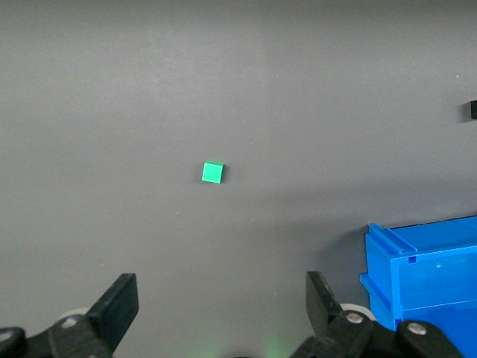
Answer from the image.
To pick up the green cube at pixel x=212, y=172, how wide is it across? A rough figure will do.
Close to 4 centimeters.

